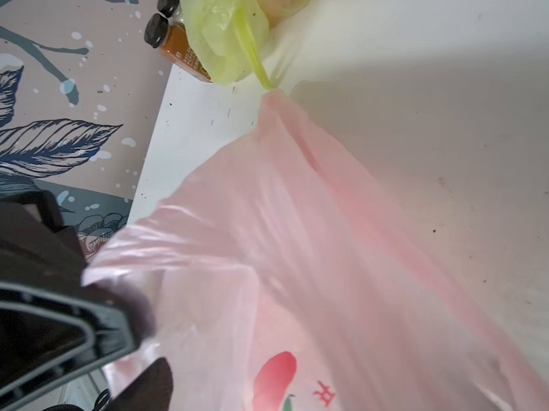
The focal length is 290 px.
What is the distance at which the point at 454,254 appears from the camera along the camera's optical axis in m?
0.21

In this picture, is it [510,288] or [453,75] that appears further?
[453,75]

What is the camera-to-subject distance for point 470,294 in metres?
0.20

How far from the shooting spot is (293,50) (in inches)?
15.18

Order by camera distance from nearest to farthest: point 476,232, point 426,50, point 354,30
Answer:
point 476,232 → point 426,50 → point 354,30

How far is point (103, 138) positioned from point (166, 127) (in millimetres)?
144

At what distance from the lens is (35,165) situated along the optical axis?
21.84 inches

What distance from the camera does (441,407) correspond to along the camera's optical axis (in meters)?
0.08

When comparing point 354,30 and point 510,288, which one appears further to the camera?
point 354,30

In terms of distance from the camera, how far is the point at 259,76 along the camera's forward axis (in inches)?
14.75

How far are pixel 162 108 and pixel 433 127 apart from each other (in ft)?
1.74

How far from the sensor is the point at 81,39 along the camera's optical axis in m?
0.57

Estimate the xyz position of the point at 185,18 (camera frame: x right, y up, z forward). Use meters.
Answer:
(-0.099, 0.197, 0.336)

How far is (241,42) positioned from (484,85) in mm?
249

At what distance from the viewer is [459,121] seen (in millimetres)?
230

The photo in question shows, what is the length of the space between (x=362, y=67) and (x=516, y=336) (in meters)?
0.27

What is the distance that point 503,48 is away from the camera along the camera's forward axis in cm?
21.9

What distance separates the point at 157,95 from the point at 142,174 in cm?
19.0

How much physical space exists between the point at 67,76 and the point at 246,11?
432mm

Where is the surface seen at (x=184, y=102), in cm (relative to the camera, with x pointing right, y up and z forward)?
(-16.5, 18.0, 55.4)

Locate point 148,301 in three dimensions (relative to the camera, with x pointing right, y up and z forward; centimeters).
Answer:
(-3.9, -2.9, 9.4)

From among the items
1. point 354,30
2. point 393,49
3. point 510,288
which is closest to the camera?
point 510,288

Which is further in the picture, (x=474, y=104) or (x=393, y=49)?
(x=393, y=49)
